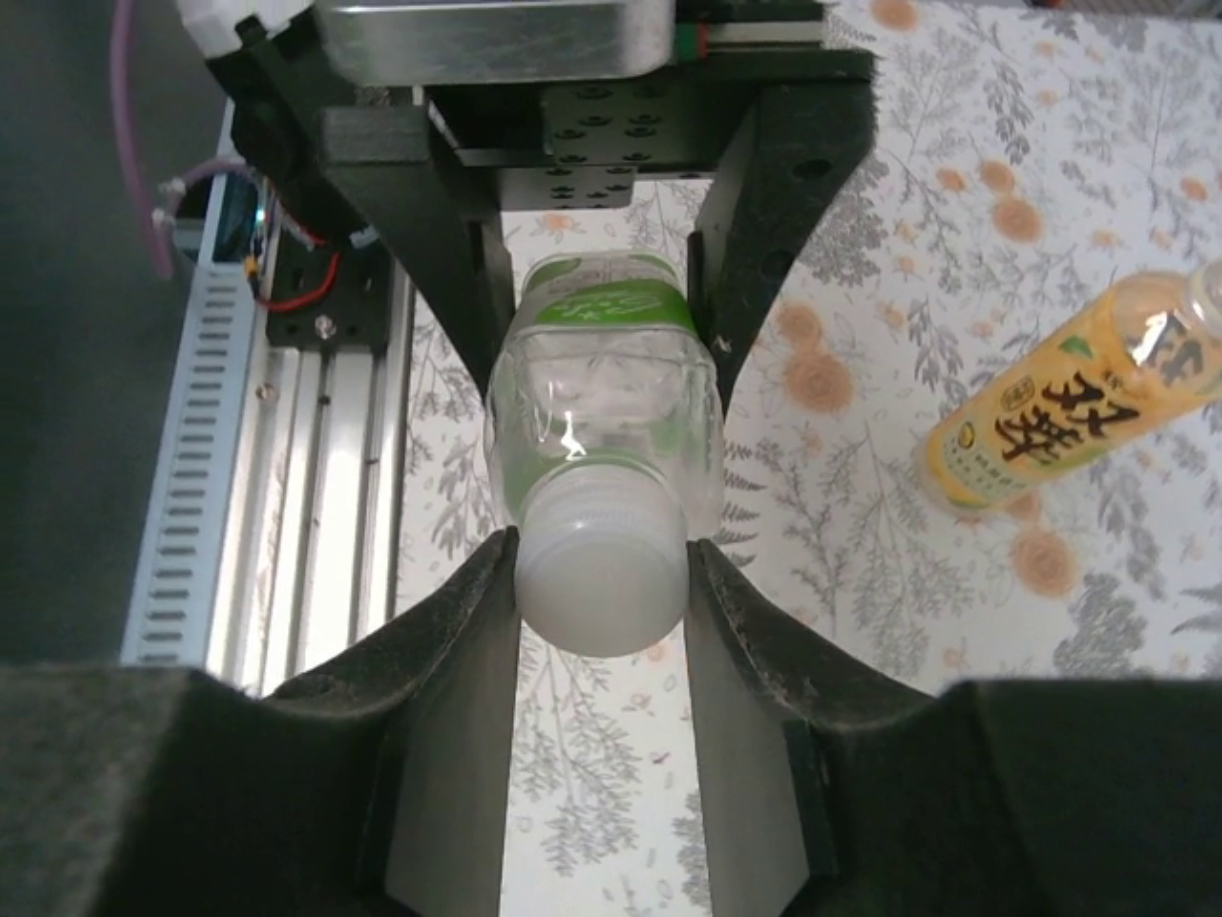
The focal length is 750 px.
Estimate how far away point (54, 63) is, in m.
0.508
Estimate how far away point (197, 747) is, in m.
0.038
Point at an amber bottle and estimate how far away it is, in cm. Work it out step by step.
Pixel: (1070, 413)
Opposite edges: (1056, 330), (1113, 448)
Apparent size = sqrt((1113 - 1056)^2 + (448 - 330)^2) = 131 px
Actual size ≈ 6.0 cm
Distance = focal length * actual size / apparent size = 750 * 6.0 / 131 = 34.4 cm
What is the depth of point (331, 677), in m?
0.079
